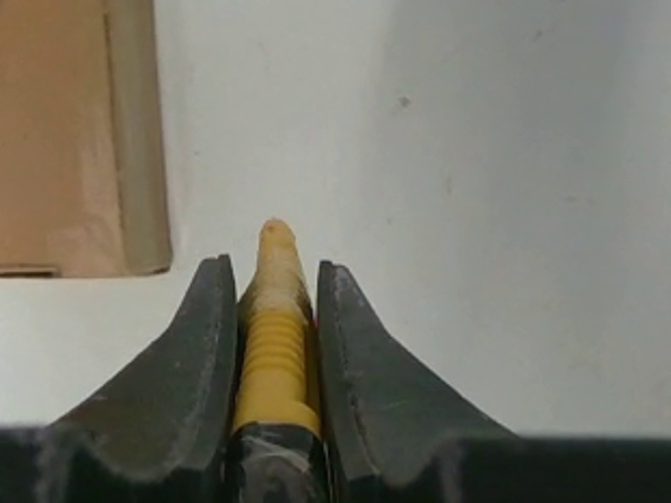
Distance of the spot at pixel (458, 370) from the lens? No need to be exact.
34 cm
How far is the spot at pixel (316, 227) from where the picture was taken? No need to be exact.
36 cm
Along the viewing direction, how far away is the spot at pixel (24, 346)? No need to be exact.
44 cm
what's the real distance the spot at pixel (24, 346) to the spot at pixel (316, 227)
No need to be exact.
19 cm
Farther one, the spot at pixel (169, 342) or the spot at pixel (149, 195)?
the spot at pixel (149, 195)
